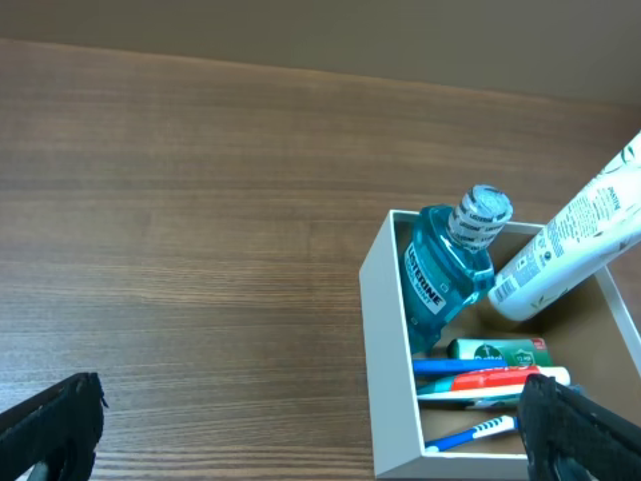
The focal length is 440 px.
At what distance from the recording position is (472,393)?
344mm

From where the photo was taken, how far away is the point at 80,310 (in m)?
0.366

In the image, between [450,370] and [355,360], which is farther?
[355,360]

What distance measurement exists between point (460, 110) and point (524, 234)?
0.305 m

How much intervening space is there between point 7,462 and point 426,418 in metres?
0.347

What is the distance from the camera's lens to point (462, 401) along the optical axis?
0.366 m

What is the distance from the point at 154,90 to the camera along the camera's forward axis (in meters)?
0.540

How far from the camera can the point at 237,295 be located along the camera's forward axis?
1.310ft

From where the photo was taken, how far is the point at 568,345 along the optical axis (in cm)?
39.5

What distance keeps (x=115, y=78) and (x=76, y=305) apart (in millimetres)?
318

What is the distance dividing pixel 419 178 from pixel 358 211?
103 mm

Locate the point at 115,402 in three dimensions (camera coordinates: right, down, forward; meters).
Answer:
(-0.158, 0.125, 0.330)

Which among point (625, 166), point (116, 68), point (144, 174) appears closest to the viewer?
point (625, 166)

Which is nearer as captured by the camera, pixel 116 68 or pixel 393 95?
pixel 116 68

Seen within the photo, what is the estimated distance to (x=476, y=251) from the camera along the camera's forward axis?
0.968ft

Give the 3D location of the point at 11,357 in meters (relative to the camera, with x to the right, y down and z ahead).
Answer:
(-0.244, 0.092, 0.335)

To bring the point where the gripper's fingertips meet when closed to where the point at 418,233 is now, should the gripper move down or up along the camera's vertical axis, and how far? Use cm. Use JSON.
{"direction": "up", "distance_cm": 4.0}

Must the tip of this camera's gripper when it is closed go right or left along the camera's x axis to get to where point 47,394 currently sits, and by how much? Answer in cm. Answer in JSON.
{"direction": "left", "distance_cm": 4.8}

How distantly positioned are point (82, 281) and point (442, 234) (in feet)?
1.018

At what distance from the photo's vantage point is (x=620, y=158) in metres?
0.306

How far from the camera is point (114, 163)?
463 millimetres

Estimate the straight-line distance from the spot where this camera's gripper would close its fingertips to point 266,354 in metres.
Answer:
0.288

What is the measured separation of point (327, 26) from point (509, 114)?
0.963 ft

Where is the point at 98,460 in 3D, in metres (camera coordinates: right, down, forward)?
(-0.160, 0.158, 0.306)

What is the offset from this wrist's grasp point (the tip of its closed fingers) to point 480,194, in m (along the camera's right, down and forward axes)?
(0.104, -0.063, 0.182)

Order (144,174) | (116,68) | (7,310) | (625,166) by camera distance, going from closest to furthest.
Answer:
(625,166)
(7,310)
(144,174)
(116,68)
